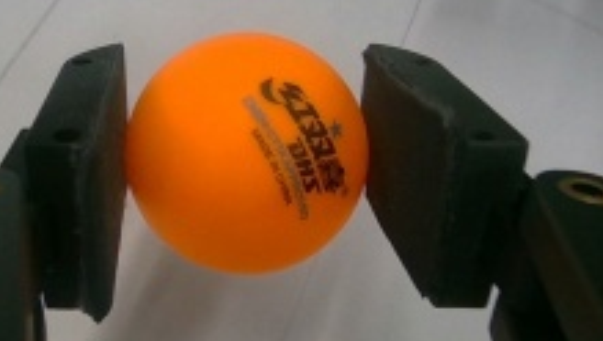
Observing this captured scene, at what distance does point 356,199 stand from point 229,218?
0.025 m

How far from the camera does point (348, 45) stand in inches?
6.91

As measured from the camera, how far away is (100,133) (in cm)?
8.3

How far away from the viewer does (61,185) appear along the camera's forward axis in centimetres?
7.7

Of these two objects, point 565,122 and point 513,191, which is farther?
point 565,122

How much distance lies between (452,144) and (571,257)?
0.022 metres

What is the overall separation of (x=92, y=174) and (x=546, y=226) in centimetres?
5.8

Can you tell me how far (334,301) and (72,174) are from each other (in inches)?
3.39

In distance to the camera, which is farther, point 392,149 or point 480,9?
point 480,9

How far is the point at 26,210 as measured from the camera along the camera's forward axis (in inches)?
2.78

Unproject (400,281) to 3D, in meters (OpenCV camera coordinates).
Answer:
(0.023, 0.027, 0.154)

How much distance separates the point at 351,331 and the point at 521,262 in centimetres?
6.8

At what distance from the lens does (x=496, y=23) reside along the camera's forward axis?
19.4cm

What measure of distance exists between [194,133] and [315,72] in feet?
0.080

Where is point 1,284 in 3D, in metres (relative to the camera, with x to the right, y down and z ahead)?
(-0.031, 0.012, 0.057)

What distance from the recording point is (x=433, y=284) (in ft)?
0.311

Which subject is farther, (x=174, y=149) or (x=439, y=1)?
(x=439, y=1)

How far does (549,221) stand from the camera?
0.078m

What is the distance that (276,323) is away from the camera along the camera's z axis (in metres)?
0.141

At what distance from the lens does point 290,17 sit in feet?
0.568

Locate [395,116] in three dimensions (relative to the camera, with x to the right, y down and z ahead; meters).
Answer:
(0.015, -0.009, 0.104)
